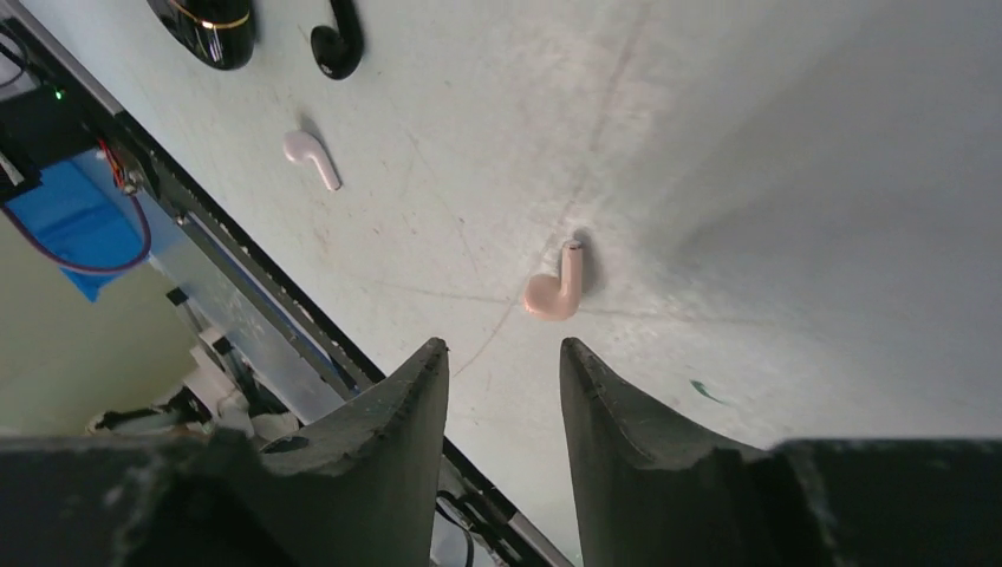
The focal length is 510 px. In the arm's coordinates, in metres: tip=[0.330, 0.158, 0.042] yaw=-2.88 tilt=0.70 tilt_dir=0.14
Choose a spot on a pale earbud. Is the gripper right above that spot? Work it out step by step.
Pale earbud: pixel (551, 298)
Spot straight below the gripper: (563, 287)
Gap right in the picture ~ -0.004 m
Gap up in the picture ~ -0.008 m
Picture right, in the arm's axes = (cos(yaw), sin(yaw)) = (cos(-2.88), sin(-2.88)) = (-0.966, -0.259)
Picture up, in the arm's axes = (-sin(yaw), cos(yaw)) = (0.259, -0.966)
Move = gap right * picture right + gap up * picture up = -0.004 * (-0.966, -0.259) + (-0.008) * (0.259, -0.966) = (0.002, 0.009) m
Target = tip + move = (0.330, 0.158) + (0.002, 0.009) = (0.332, 0.167) m
Length of the move = sqrt(0.002**2 + 0.009**2) = 0.009 m
Lined up (within 0.02 m)? 0.009 < 0.02, so yes
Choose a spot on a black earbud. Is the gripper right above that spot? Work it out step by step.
Black earbud: pixel (339, 46)
Spot straight below the gripper: (563, 287)
Gap right in the picture ~ -0.088 m
Gap up in the picture ~ 0.058 m
Picture right, in the arm's axes = (cos(yaw), sin(yaw)) = (cos(-2.88), sin(-2.88)) = (-0.966, -0.259)
Picture up, in the arm's axes = (-sin(yaw), cos(yaw)) = (0.259, -0.966)
Move = gap right * picture right + gap up * picture up = -0.088 * (-0.966, -0.259) + 0.058 * (0.259, -0.966) = (0.100, -0.033) m
Target = tip + move = (0.330, 0.158) + (0.100, -0.033) = (0.430, 0.125) m
Length of the move = sqrt(0.100**2 + (-0.033)**2) = 0.105 m
Lined up (within 0.02 m)? 0.105 >= 0.02, so no
